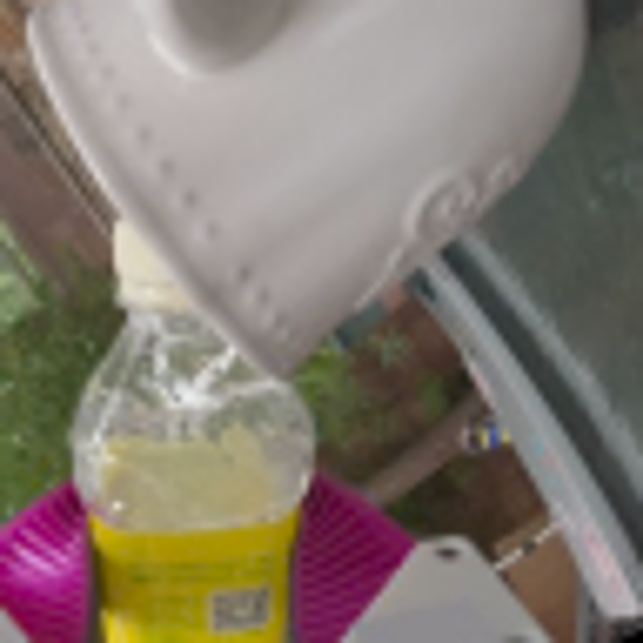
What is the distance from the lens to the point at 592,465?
309mm

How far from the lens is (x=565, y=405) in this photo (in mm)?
330

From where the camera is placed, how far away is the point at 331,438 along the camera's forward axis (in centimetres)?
345.6

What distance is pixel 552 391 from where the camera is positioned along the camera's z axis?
13.29 inches

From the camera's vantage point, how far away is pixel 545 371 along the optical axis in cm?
34.6

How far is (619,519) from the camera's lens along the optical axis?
0.935 feet

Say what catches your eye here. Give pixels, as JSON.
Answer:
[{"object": "yellow-labelled bottle", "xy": [204, 512]}, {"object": "white watering can", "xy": [318, 63]}]
